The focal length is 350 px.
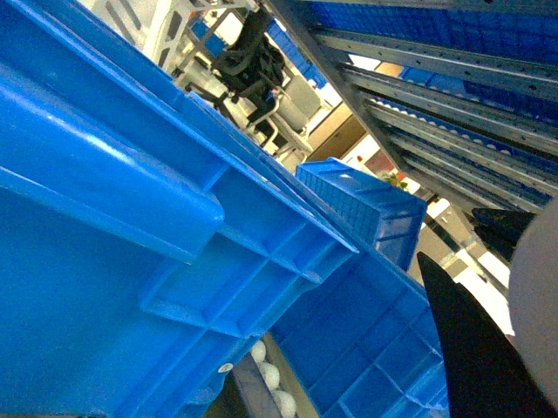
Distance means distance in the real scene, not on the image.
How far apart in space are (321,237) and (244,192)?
6.3cm

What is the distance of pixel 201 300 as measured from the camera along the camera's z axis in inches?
6.62

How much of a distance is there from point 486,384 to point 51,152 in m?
0.11

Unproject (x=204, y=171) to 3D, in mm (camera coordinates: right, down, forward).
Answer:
(-29, -16, 124)

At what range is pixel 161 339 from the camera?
16.3 cm

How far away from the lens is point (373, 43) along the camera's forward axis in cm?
59.5

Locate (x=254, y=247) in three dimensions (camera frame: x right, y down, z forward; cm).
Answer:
(-1.5, 1.4, 15.8)

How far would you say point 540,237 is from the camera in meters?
0.07

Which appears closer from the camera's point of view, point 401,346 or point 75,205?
point 75,205

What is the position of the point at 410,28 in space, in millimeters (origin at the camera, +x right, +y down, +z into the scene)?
(174, -268, 496)

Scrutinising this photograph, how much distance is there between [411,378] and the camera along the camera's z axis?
0.34 meters

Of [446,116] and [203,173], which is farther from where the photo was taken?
[446,116]

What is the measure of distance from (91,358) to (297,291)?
0.11 metres

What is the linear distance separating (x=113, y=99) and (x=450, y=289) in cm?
10.5

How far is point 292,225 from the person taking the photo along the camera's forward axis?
172mm

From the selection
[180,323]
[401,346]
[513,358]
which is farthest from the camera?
[401,346]

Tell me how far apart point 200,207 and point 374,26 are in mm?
578

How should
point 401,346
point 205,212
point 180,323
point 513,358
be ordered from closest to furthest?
point 513,358 → point 205,212 → point 180,323 → point 401,346

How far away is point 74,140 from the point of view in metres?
0.09

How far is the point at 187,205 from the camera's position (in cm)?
10.8

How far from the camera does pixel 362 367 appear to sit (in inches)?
14.72

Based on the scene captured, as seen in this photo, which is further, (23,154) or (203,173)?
(203,173)

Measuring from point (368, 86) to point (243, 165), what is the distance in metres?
0.77
